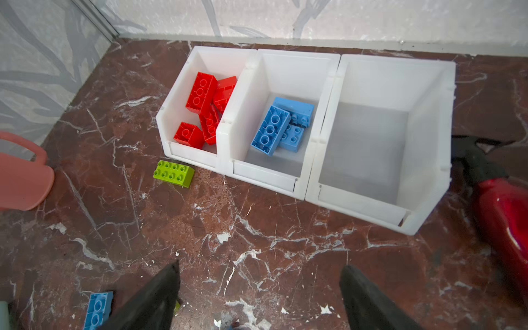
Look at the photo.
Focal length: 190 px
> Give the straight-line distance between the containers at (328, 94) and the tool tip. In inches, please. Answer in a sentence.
The fingertips are 8 in from the containers at (328, 94).
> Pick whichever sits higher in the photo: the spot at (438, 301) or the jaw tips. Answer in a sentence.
In the photo, the jaw tips appear higher than the spot at (438, 301).
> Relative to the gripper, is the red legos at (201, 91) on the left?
Yes.
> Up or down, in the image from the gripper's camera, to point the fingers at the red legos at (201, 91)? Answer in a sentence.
Shift up.
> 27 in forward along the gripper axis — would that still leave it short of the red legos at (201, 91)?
No.
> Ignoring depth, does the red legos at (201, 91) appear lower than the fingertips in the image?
No.
